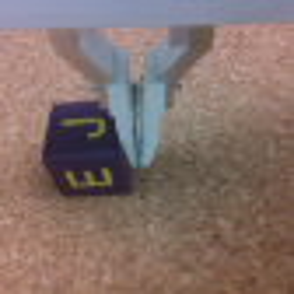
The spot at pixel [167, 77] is 3 centimetres above the table.
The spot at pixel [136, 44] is 0 centimetres above the table.
